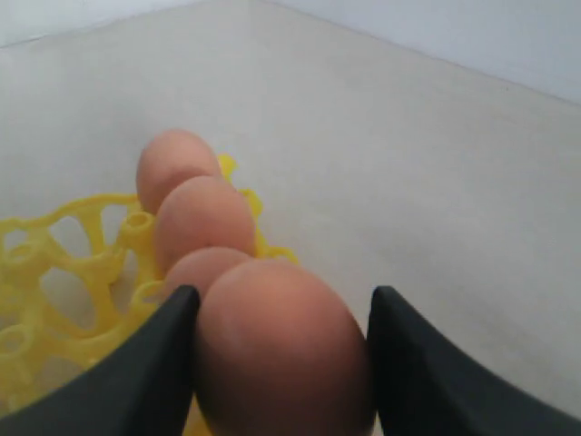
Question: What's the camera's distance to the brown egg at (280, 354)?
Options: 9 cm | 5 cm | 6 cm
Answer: 9 cm

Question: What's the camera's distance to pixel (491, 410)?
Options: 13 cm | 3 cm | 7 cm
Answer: 7 cm

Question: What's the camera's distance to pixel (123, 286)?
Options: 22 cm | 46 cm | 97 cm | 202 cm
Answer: 22 cm

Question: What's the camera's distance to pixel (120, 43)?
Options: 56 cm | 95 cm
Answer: 56 cm

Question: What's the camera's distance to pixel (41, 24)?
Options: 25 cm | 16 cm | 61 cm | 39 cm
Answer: 61 cm

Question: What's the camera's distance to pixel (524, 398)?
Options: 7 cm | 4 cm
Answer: 7 cm

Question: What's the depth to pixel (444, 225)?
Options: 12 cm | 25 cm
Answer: 25 cm

